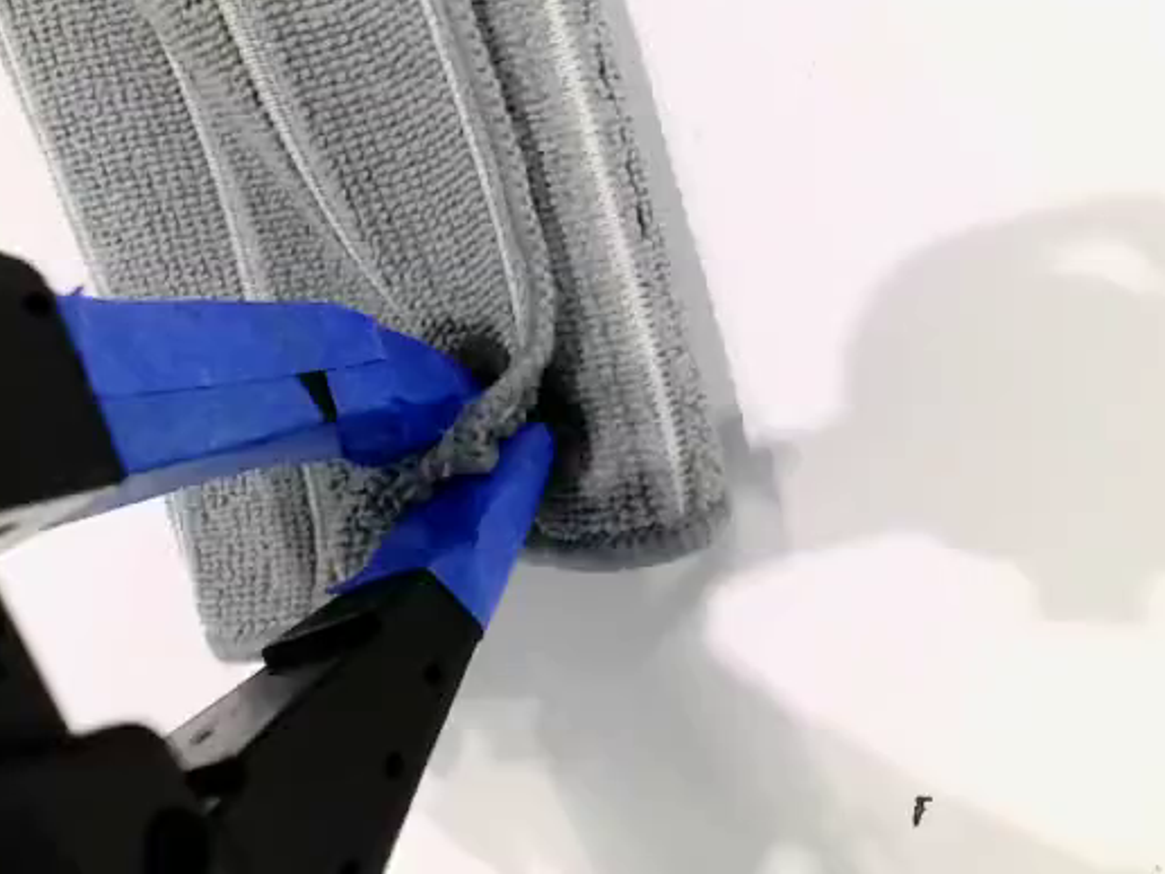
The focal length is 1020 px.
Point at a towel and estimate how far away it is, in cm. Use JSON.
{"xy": [283, 62], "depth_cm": 14.0}
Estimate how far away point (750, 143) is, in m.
0.14
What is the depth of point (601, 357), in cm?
13.8
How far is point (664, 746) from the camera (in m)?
0.16
